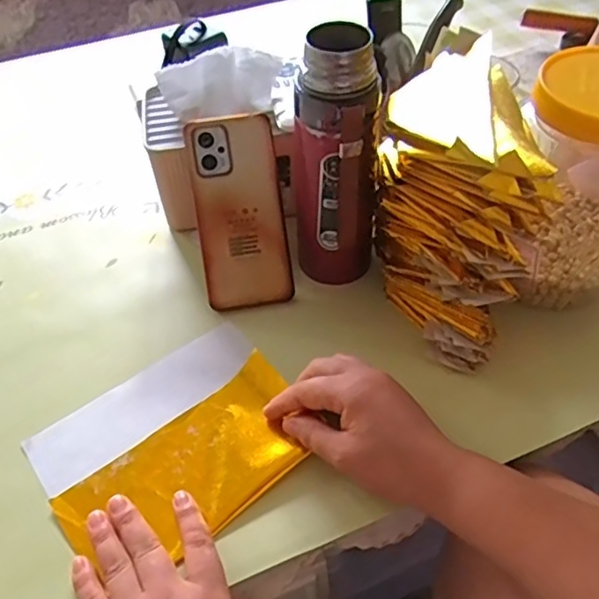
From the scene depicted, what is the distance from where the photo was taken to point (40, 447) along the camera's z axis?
1.483 ft

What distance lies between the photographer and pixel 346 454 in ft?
1.279

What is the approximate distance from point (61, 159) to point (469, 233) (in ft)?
1.611

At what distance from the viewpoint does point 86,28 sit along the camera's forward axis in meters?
1.202

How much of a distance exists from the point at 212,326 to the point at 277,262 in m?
0.080

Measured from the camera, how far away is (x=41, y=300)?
550 mm

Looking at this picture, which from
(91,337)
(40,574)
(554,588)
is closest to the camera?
(554,588)

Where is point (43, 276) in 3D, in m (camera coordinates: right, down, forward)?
(-0.241, -0.022, 0.570)

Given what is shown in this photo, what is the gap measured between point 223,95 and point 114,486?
0.353 m

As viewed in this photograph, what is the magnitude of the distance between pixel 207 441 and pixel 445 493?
0.176 meters

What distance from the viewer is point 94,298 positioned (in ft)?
1.794

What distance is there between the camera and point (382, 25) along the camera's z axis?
56.6 cm

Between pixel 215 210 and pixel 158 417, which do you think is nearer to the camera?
pixel 158 417

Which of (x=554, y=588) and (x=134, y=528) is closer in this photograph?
(x=554, y=588)

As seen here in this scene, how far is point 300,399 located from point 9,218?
15.63 inches

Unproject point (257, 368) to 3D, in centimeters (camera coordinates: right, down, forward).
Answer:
(-3.2, 5.3, 46.6)

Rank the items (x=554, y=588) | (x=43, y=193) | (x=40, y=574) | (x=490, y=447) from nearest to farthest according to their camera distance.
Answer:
(x=554, y=588)
(x=40, y=574)
(x=490, y=447)
(x=43, y=193)

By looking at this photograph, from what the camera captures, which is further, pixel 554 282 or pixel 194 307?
pixel 194 307

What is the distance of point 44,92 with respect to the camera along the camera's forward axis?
784 millimetres

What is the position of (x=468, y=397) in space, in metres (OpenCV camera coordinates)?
(0.132, 0.077, 0.474)

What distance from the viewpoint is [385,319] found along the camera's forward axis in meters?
0.517

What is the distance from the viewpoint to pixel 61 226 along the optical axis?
61.7 cm

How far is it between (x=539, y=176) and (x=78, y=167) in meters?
0.509
